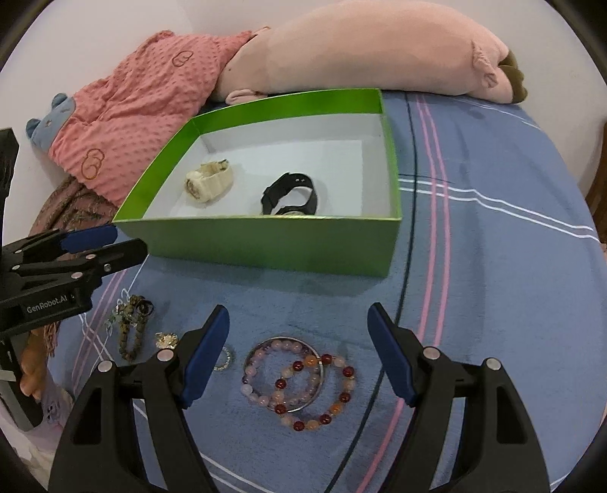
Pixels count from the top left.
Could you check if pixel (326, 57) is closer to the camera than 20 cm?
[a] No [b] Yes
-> [a]
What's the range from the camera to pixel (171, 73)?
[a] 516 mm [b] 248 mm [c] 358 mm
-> [c]
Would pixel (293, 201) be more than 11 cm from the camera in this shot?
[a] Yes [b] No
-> [a]
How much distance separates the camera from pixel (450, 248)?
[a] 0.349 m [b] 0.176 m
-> [b]
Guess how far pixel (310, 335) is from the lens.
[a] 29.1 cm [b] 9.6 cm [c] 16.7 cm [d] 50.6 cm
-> [c]
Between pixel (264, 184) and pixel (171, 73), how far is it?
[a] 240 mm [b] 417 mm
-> [b]
